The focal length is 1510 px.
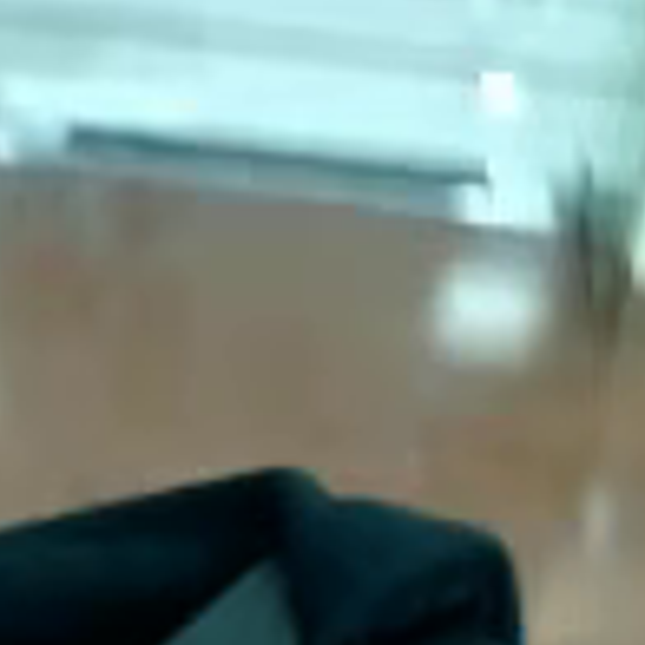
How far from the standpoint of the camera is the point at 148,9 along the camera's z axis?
4.656 feet

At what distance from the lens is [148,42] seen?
4.704 ft

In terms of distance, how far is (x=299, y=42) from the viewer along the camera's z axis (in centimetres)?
142.7

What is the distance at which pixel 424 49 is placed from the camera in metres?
1.420

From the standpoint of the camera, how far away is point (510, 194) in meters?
1.484

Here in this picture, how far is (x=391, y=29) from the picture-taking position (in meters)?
1.415

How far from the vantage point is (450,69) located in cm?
142.7
